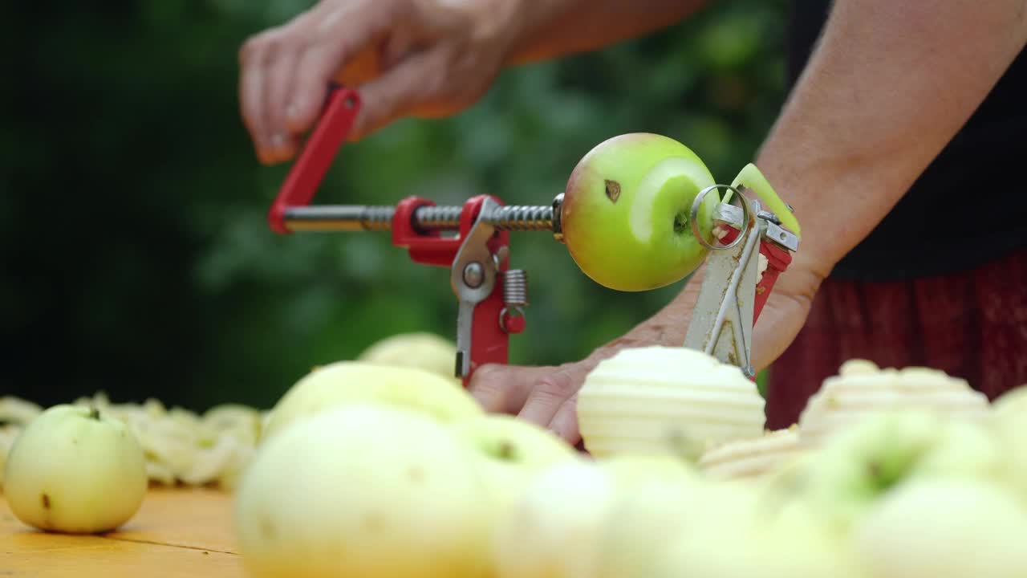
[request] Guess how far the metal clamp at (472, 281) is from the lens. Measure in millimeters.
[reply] It's roughly 868 mm from the lens.
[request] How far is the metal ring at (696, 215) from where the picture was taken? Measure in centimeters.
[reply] Estimated at 71.1 cm.
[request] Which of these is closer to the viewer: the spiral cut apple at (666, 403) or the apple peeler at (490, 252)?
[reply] The spiral cut apple is nearer the lens.
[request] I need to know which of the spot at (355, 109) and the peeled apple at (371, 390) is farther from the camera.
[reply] I'd go with the spot at (355, 109).
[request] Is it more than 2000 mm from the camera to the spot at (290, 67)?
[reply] no
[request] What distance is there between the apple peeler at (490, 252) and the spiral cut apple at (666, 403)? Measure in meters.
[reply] Around 0.280 m, point to point.
